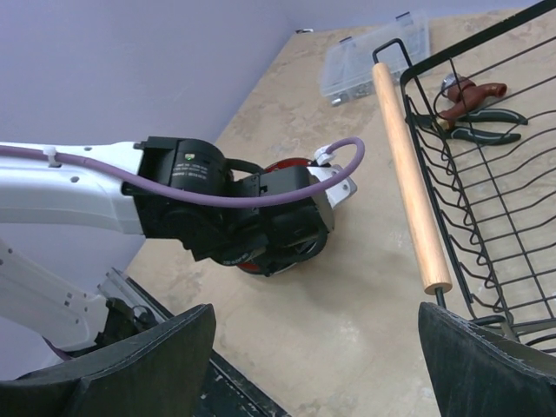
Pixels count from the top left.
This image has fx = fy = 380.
To avoid the rack at [546, 201], does the gripper go right or left?
Answer:
left
Would going 7 inches forward leave the gripper's fingertips short of the rack at [546, 201]? Yes or no?
Answer:
yes
